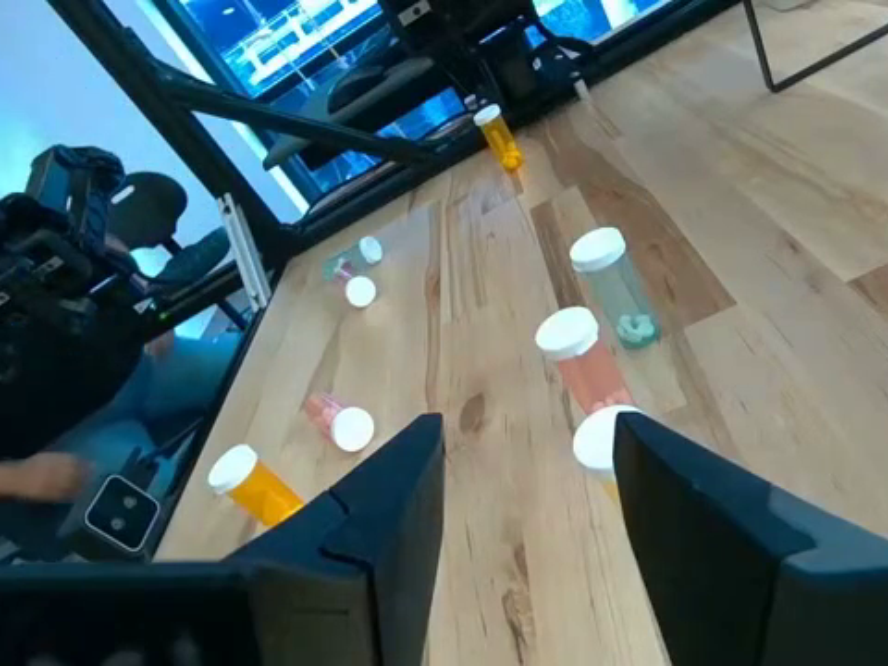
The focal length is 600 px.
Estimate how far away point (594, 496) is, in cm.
25.7
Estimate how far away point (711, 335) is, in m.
0.292
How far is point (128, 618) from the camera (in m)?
0.036
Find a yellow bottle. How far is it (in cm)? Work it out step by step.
Position in the image: (489, 119)
Endpoints: (484, 108), (515, 169)
Apparent size = sqrt((515 - 484)**2 + (169 - 108)**2) = 68 px
Real size ~ 6.5 cm
Distance from the camera = focal length * real size / apparent size = 600 * 6.5 / 68 = 57.4 cm
